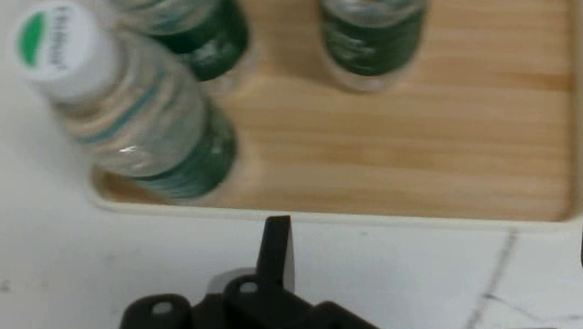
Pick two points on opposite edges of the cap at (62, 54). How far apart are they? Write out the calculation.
True size: about 3.1 cm
Edge pixels: (33, 84), (96, 21)
Size in the image = sqrt((96 - 33)^2 + (84 - 21)^2) = 89 px
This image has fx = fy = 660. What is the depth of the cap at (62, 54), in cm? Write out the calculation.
Distance from the camera = focal length * true size / size in the image = 660 * 3.1 / 89 = 23.0 cm
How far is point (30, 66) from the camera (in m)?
0.229
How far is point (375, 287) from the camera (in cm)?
39.3
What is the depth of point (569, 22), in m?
0.424
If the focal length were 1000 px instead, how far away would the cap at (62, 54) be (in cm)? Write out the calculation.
Distance from the camera = focal length * true size / size in the image = 1000 * 3.1 / 89 = 34.8 cm
